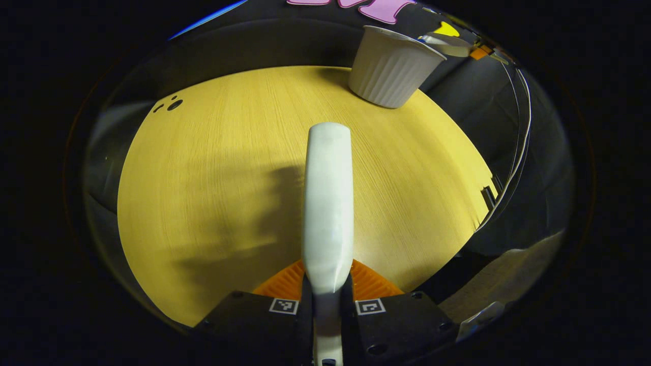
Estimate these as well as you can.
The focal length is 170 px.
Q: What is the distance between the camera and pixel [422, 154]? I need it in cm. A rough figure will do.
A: 26 cm
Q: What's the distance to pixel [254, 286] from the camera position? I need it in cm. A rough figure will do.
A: 13 cm
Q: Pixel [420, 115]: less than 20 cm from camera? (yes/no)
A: no
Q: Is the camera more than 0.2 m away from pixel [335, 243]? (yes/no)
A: no
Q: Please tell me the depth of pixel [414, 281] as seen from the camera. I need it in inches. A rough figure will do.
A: 6 in
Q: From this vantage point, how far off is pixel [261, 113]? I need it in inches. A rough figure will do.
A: 9 in
